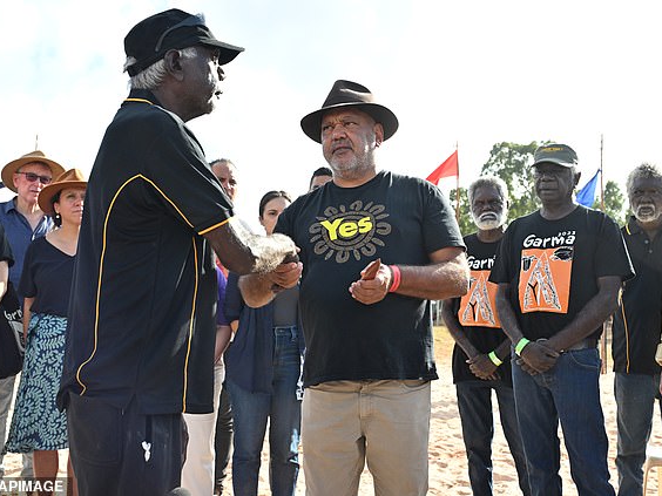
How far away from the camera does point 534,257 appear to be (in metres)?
4.50

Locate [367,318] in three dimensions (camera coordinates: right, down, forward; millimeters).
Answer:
(185, 351, 3267)

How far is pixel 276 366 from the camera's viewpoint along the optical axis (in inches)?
193

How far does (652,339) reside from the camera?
482 centimetres

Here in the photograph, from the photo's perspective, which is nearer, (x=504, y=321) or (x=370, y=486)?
(x=504, y=321)

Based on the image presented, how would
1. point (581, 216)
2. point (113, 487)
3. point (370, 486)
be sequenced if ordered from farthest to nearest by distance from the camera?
point (370, 486)
point (581, 216)
point (113, 487)

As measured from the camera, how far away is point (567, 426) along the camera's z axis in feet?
13.4

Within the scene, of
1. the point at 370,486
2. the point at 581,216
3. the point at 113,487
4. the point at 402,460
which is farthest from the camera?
the point at 370,486

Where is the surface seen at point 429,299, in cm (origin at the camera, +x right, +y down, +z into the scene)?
(50, 26, 334)

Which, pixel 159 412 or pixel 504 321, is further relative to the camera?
pixel 504 321

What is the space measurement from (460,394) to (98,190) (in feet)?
12.2

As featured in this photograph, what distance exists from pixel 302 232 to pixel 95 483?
177cm

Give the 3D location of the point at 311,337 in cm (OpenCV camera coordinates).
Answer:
(-10, 47, 344)

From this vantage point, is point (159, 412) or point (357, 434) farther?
point (357, 434)

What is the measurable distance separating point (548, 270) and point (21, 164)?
15.7ft

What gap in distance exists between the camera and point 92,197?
2.34 metres

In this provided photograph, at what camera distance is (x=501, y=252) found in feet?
15.8

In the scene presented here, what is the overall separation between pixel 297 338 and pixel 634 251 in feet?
8.87

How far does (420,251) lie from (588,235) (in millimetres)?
1546

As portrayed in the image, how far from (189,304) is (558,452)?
119 inches

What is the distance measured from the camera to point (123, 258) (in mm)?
2261

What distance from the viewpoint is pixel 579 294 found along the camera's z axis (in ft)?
14.0

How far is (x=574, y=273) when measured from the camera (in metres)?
4.29
